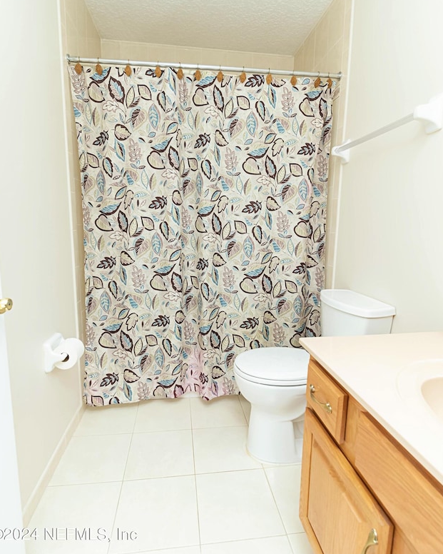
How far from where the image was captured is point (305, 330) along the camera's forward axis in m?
2.06

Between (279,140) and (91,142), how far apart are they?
3.29ft

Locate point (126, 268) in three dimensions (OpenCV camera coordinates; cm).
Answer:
(-53, -5, 184)

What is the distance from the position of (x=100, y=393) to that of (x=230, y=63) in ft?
8.06

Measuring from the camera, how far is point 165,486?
143cm

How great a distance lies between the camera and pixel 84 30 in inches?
75.4

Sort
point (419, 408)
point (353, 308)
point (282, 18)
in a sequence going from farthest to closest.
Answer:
point (282, 18), point (353, 308), point (419, 408)

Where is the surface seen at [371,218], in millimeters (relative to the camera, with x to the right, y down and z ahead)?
(689, -268, 1536)

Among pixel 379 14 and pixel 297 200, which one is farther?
pixel 297 200

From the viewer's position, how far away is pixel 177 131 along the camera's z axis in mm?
1762

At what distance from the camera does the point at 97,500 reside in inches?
53.2

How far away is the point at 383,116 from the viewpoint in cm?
144

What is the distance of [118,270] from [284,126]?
1.20 meters

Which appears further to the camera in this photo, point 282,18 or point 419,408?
point 282,18

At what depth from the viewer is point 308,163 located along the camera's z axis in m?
1.86

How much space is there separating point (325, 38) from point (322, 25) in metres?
0.11

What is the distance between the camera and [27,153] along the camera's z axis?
4.13 ft

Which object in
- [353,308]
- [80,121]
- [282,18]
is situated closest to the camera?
[353,308]

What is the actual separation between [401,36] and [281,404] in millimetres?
1586

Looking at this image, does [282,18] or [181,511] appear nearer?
[181,511]

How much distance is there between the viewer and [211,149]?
1.80 m

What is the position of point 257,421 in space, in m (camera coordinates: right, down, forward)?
(0.17, 0.69, 1.59)

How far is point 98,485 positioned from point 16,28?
1801 millimetres
